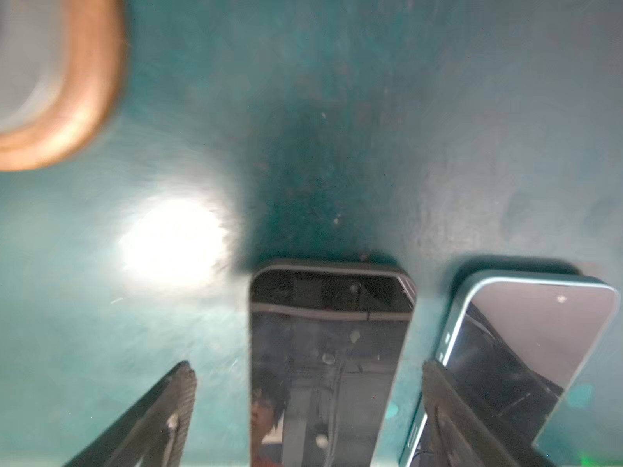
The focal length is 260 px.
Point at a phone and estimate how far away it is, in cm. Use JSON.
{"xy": [331, 313], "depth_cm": 11.8}
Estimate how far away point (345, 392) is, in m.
0.136
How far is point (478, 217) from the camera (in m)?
0.112
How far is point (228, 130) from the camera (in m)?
0.096
